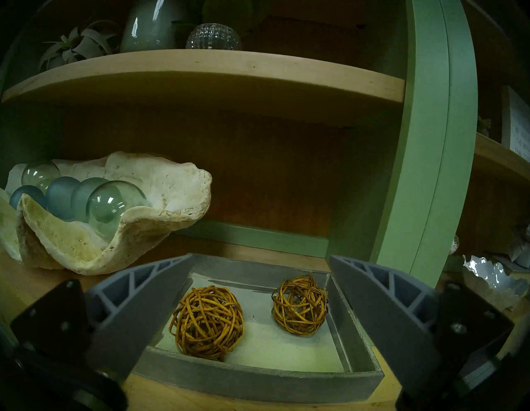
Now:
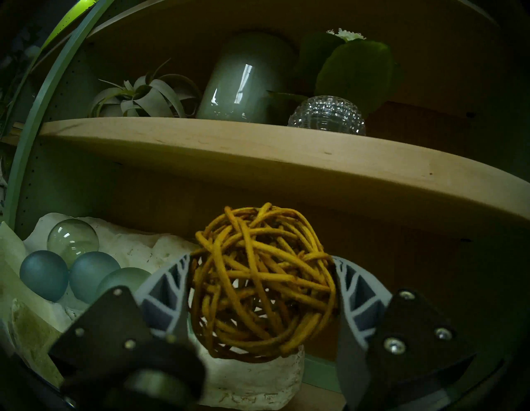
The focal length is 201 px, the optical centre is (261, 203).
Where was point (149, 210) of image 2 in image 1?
[95, 140]
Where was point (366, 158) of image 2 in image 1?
[218, 63]
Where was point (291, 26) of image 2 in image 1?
out of view
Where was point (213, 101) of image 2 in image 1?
[132, 34]
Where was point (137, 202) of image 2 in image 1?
[83, 137]
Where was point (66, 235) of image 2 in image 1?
[35, 173]
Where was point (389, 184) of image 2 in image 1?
[232, 76]
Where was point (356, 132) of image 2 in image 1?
[231, 46]
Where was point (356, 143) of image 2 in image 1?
[213, 55]
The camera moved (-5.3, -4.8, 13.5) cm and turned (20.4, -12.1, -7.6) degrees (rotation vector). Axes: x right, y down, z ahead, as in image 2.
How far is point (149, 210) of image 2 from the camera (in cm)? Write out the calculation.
In image 1: (95, 140)
Lens distortion: too large to triangulate
Depth by eye: about 52.2 cm
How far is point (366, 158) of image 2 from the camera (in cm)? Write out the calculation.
In image 1: (218, 63)
Lens distortion: too large to triangulate
Depth by eye: about 13.2 cm
